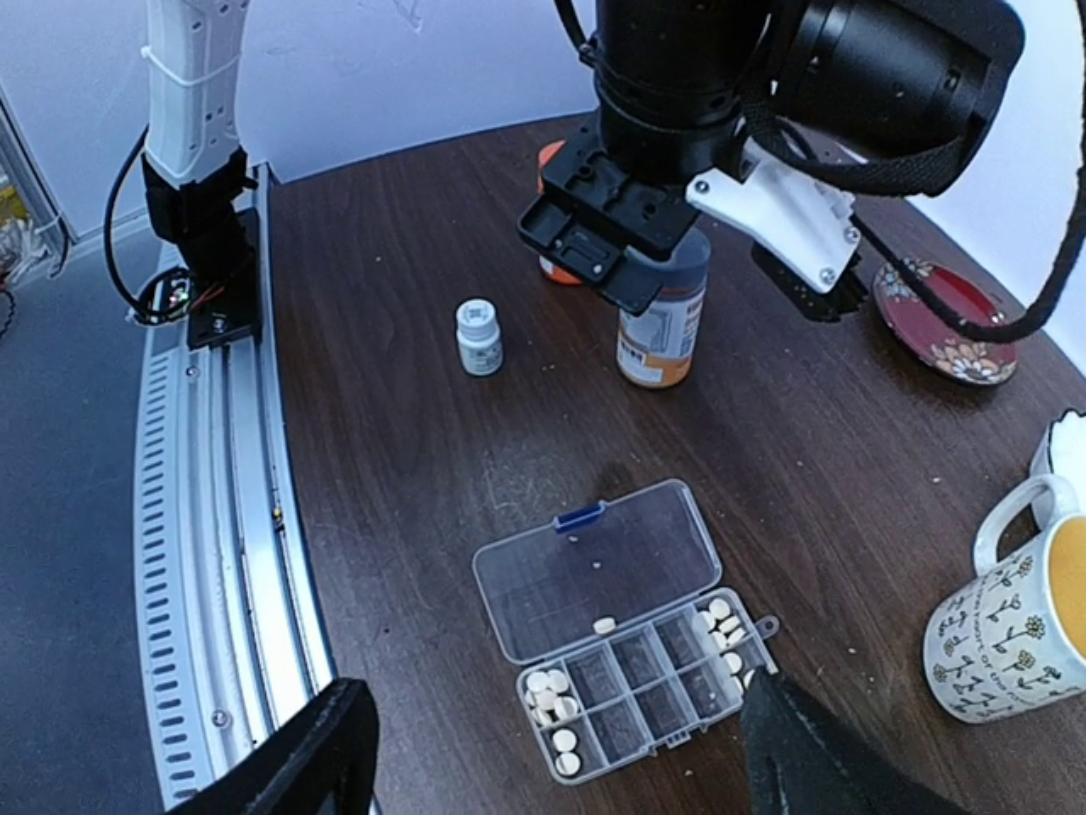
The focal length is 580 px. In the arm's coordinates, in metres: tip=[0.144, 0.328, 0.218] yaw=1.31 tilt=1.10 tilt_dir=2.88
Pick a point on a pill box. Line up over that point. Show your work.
Pill box: at (632, 559)
Spot straight below the gripper: (559, 769)
Gap right in the picture: about 0.043 m
Gap up in the picture: about 0.120 m
Picture right, in the arm's axes = (cos(yaw), sin(yaw)) = (cos(1.31), sin(1.31)) = (0.258, 0.966)
Picture up, in the arm's axes = (-sin(yaw), cos(yaw)) = (-0.966, 0.258)
Move = gap right * picture right + gap up * picture up = 0.043 * (0.258, 0.966) + 0.120 * (-0.966, 0.258) = (-0.105, 0.072) m
Goal = tip + move = (0.144, 0.328) + (-0.105, 0.072) = (0.039, 0.400) m
Distance to move = sqrt((-0.105)^2 + 0.072^2) = 0.127 m
Already lined up (within 0.02 m)? 0.127 >= 0.02, so no
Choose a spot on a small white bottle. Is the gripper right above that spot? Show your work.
Small white bottle: at (477, 314)
Spot straight below the gripper: (559, 769)
Gap right in the picture: about -0.051 m
Gap up in the picture: about 0.268 m
Picture right, in the arm's axes = (cos(yaw), sin(yaw)) = (cos(1.31), sin(1.31)) = (0.258, 0.966)
Picture up, in the arm's axes = (-sin(yaw), cos(yaw)) = (-0.966, 0.258)
Move = gap right * picture right + gap up * picture up = -0.051 * (0.258, 0.966) + 0.268 * (-0.966, 0.258) = (-0.272, 0.020) m
Goal = tip + move = (0.144, 0.328) + (-0.272, 0.020) = (-0.128, 0.348) m
Distance to move = sqrt((-0.272)^2 + 0.020^2) = 0.273 m
Lined up (within 0.02 m)? 0.273 >= 0.02, so no
